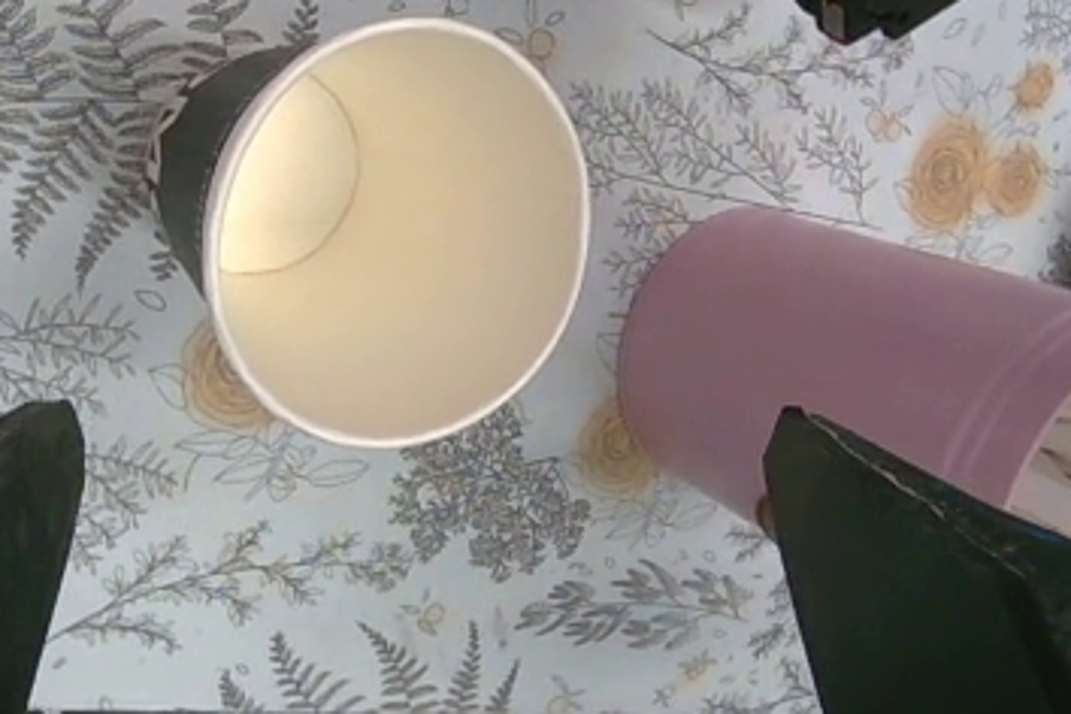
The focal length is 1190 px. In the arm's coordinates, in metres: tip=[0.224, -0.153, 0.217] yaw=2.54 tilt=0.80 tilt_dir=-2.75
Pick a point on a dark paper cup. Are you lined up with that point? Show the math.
Dark paper cup: pixel (370, 192)
Spot straight below the gripper: (197, 292)
Offset right in the image ≈ 0.082 m
Offset up in the image ≈ 0.001 m
Image right, in the arm's axes = (cos(yaw), sin(yaw)) = (cos(2.54), sin(2.54)) = (-0.824, 0.566)
Image up, in the arm's axes = (-sin(yaw), cos(yaw)) = (-0.566, -0.824)
Move = offset right × image right + offset up × image up = 0.082 × (-0.824, 0.566) + 0.001 × (-0.566, -0.824) = (-0.068, 0.046) m
New position = tip + move = (0.224, -0.153) + (-0.068, 0.046) = (0.156, -0.107) m
Distance to move = √((-0.068)² + 0.046²) = 0.082 m
Lined up (within 0.02 m)? 0.082 ≥ 0.02, so no
